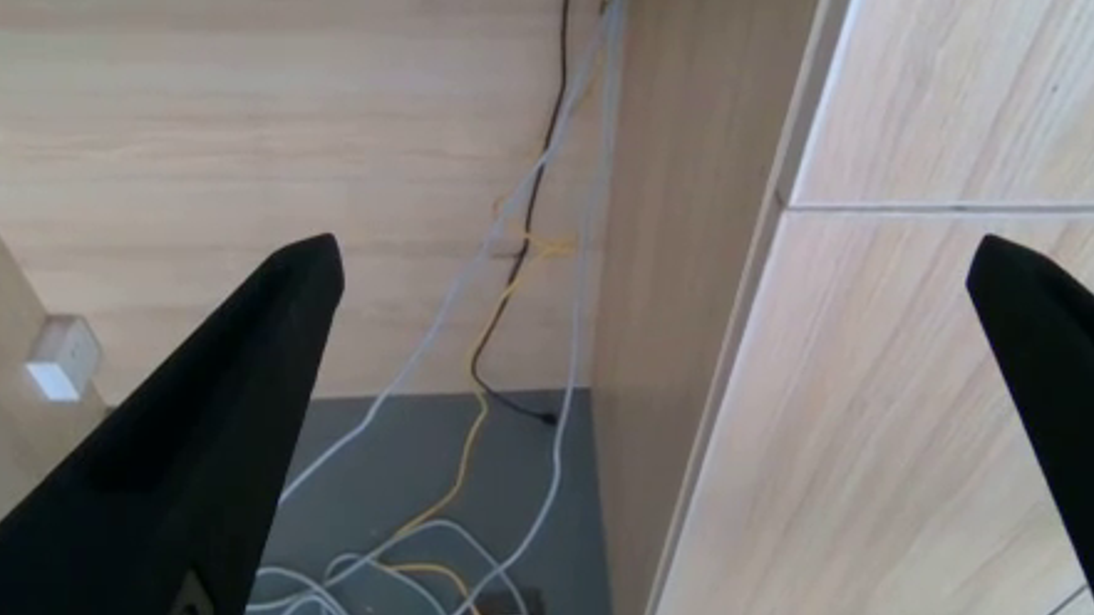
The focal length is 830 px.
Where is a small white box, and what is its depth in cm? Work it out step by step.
Location: (65, 355)
Endpoints: (46, 398), (82, 319)
Apparent span = sqrt((82 - 46)^2 + (398 - 319)^2) = 87 px
Actual span: about 10.8 cm
Distance from the camera = focal length * actual span / apparent span = 830 * 10.8 / 87 = 103.0 cm
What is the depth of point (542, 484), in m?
1.194
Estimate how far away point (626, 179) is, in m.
0.853
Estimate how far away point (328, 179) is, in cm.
97.3
